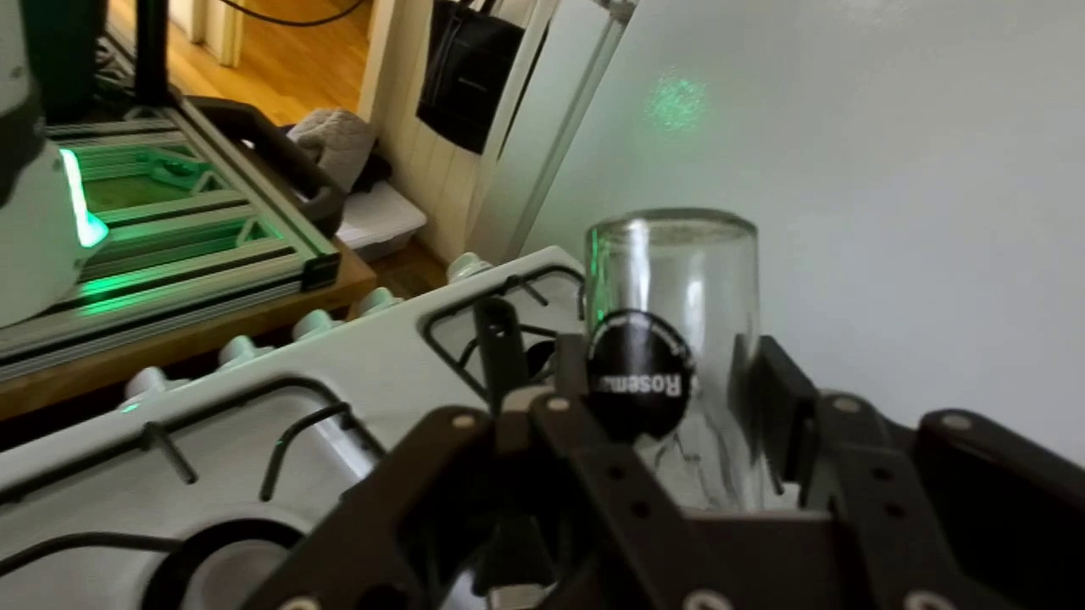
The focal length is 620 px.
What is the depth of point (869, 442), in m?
0.109
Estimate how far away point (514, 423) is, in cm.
12.7
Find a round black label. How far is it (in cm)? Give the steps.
Position in the image: (638, 350)
Endpoints: (640, 311), (640, 433)
Span in pixels = 433 − 311 = 122 px
Physical span ≈ 2.9 cm
Depth = focal length × physical span / span in pixels = 620 × 2.9 / 122 = 14.7 cm
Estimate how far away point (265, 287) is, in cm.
54.5
